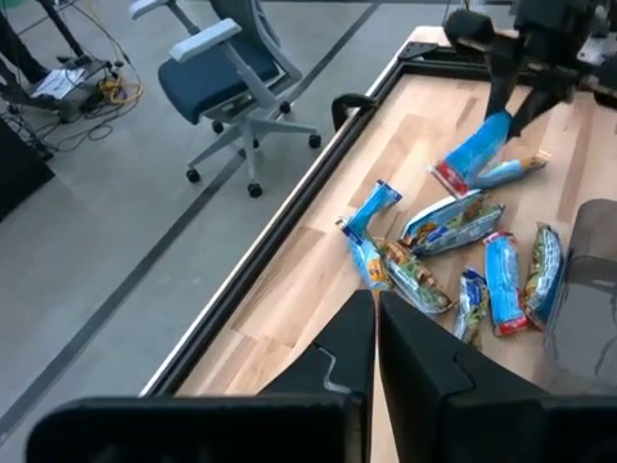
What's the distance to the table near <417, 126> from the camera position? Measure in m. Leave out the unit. 0.67
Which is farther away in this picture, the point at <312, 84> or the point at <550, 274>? point at <312, 84>
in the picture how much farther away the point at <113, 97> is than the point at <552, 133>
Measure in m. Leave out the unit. 2.39
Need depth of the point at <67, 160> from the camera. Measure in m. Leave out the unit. 2.60
